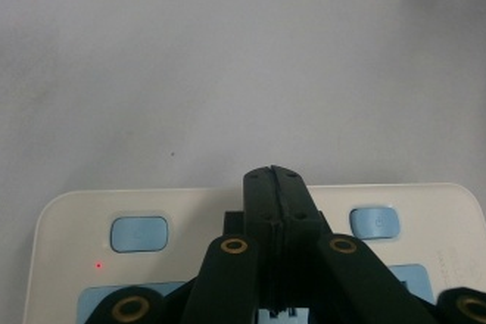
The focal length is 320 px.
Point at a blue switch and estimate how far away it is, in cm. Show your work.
Position in the image: (376, 224)
Opposite edges: (374, 208), (374, 237)
Apparent size = 237 - 208 = 29 px
Real size ~ 1.1 cm
Depth = focal length * real size / apparent size = 320 * 1.1 / 29 = 12.1 cm
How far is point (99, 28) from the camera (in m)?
0.165
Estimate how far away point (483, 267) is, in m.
0.120
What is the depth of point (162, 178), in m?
0.143
